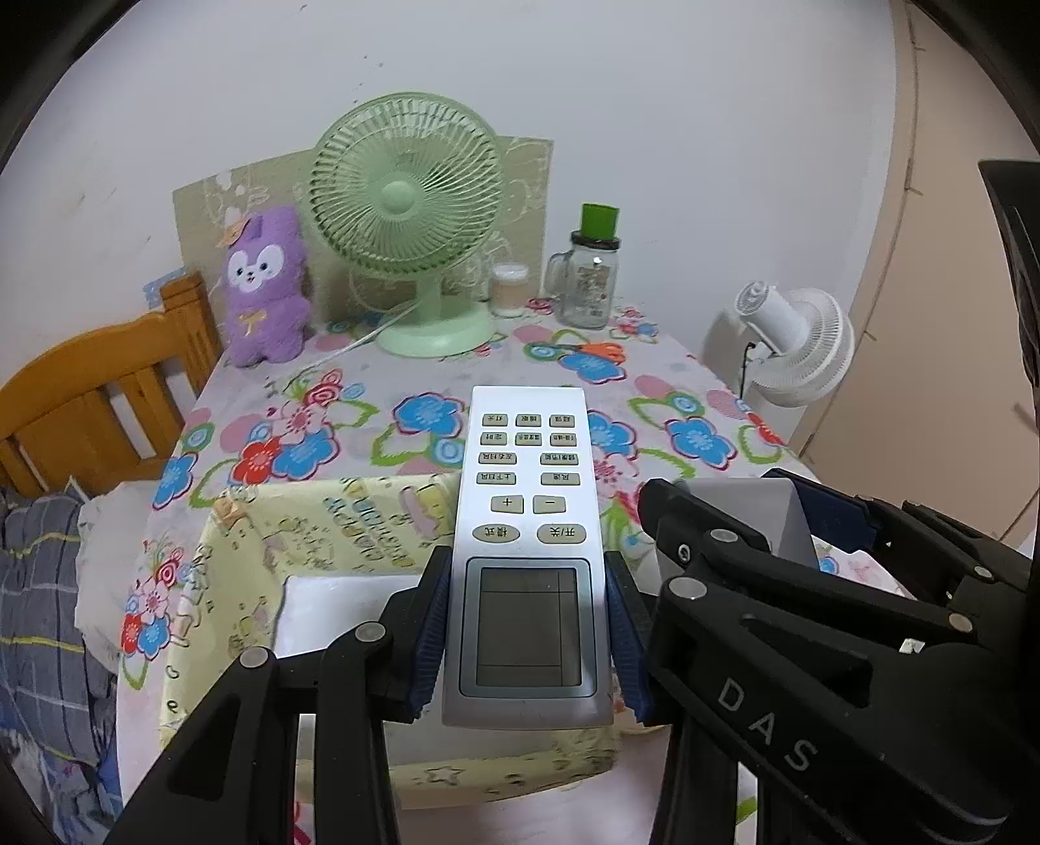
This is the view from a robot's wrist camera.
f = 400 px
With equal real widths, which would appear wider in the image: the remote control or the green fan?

the remote control

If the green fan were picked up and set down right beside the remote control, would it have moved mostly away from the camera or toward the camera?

toward the camera

